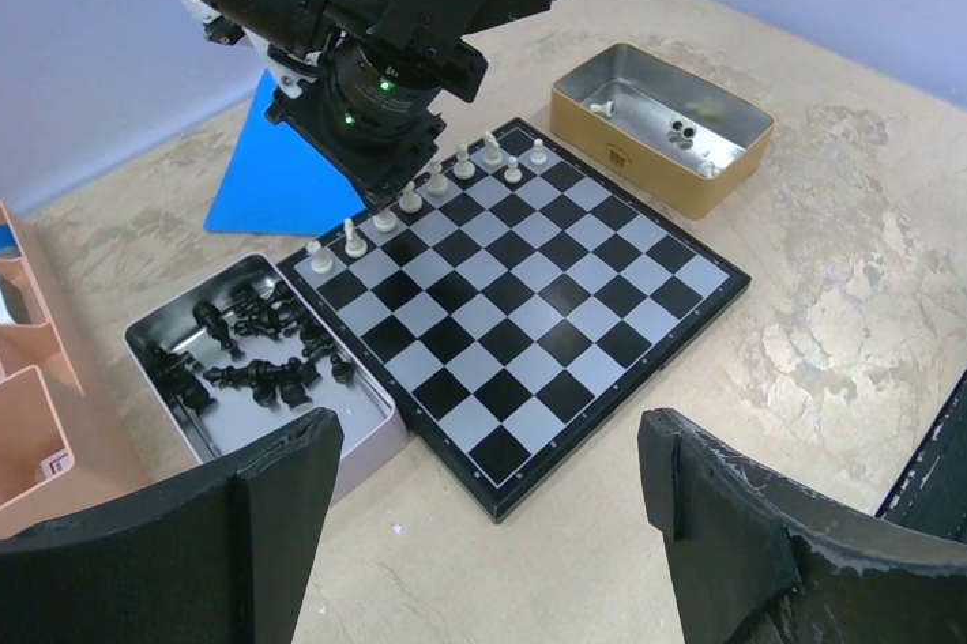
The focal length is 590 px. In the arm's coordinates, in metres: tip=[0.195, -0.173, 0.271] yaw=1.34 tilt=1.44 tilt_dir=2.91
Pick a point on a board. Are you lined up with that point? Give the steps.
Board: pixel (533, 290)
Going straight down, the gripper lands at: (523, 602)
Gap right in the image ~ 0.007 m
Gap up in the image ~ 0.227 m
Image right, in the arm's axes = (cos(yaw), sin(yaw)) = (cos(1.34), sin(1.34)) = (0.229, 0.973)
Image up, in the arm's axes = (-sin(yaw), cos(yaw)) = (-0.973, 0.229)
Move = gap right * image right + gap up * image up = 0.007 * (0.229, 0.973) + 0.227 * (-0.973, 0.229) = (-0.219, 0.059) m
Target = tip + move = (0.195, -0.173) + (-0.219, 0.059) = (-0.024, -0.114) m
Distance to move = sqrt((-0.219)**2 + 0.059**2) = 0.227 m
Lined up (within 0.02 m)? 0.227 >= 0.02, so no
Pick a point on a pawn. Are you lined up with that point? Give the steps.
Pawn: pixel (512, 174)
Going straight down, the gripper lands at: (523, 602)
Gap right in the image ~ -0.010 m
Gap up in the image ~ 0.354 m
Image right, in the arm's axes = (cos(yaw), sin(yaw)) = (cos(1.34), sin(1.34)) = (0.229, 0.973)
Image up, in the arm's axes = (-sin(yaw), cos(yaw)) = (-0.973, 0.229)
Move = gap right * image right + gap up * image up = -0.010 * (0.229, 0.973) + 0.354 * (-0.973, 0.229) = (-0.347, 0.071) m
Target = tip + move = (0.195, -0.173) + (-0.347, 0.071) = (-0.152, -0.102) m
Distance to move = sqrt((-0.347)**2 + 0.071**2) = 0.354 m
Lined up (within 0.02 m)? 0.354 >= 0.02, so no
